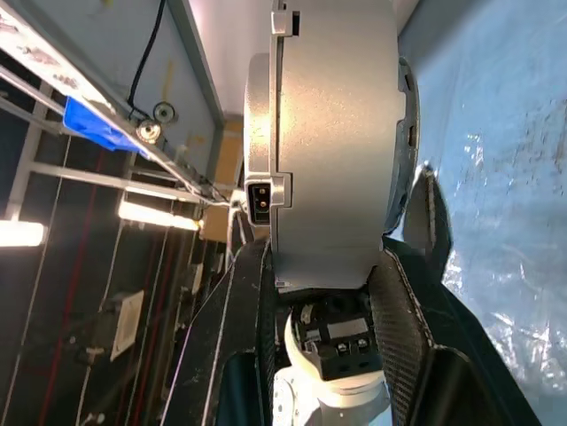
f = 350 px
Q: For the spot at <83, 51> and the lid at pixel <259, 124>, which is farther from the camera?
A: spot at <83, 51>
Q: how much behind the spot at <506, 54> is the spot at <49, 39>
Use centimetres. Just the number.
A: 6.8
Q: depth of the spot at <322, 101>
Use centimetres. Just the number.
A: 7.3
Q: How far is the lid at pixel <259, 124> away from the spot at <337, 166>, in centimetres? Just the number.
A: 2.2
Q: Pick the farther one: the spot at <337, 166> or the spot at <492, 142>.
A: spot at <492, 142>
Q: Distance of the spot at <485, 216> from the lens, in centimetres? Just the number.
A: 28.9
